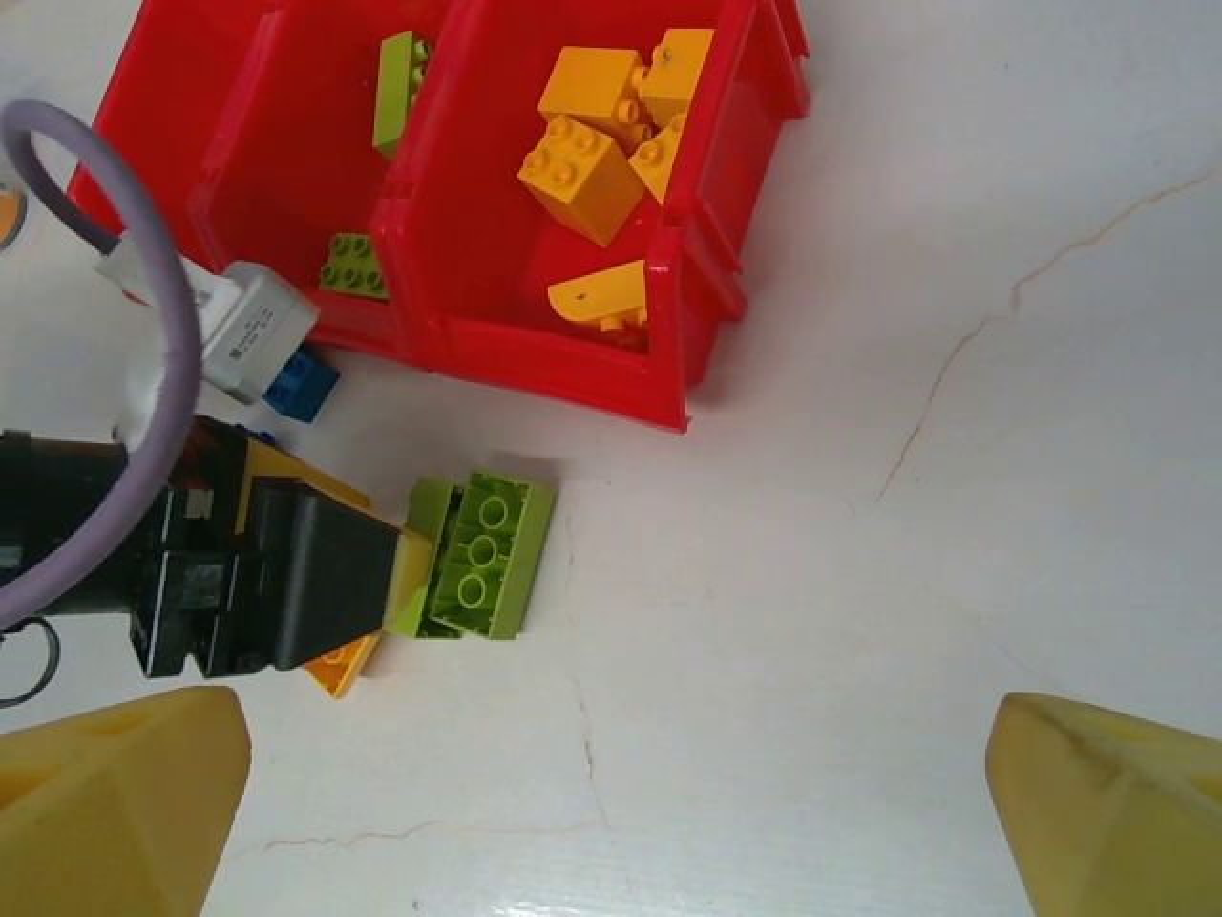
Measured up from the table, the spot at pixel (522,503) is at 0.6 inches.
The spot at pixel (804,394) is 0.0 inches above the table.
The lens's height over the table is 10.8 inches.
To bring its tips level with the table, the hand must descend 7.2 inches.
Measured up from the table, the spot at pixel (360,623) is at 2.8 inches.
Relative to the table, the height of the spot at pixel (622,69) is 1.4 inches.
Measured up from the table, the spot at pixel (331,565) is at 3.5 inches.
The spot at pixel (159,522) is 5.2 inches above the table.
